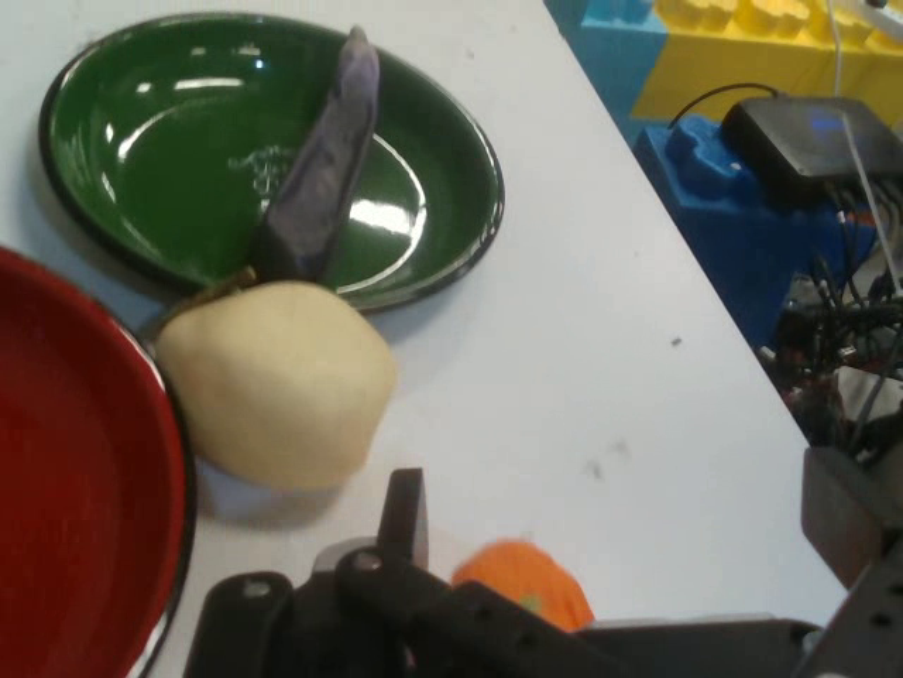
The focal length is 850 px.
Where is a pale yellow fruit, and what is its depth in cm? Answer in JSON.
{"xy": [274, 382], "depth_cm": 29.3}
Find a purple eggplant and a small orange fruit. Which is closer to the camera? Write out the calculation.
Purple eggplant: pixel (322, 163), depth ≈ 41.1 cm
Small orange fruit: pixel (522, 582), depth ≈ 28.4 cm
Comparison: 28.4 < 41.1
Answer: small orange fruit
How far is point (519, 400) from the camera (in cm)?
40.0
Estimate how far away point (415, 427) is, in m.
0.37
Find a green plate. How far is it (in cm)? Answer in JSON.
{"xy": [143, 143], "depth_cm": 43.5}
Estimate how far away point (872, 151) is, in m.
1.04
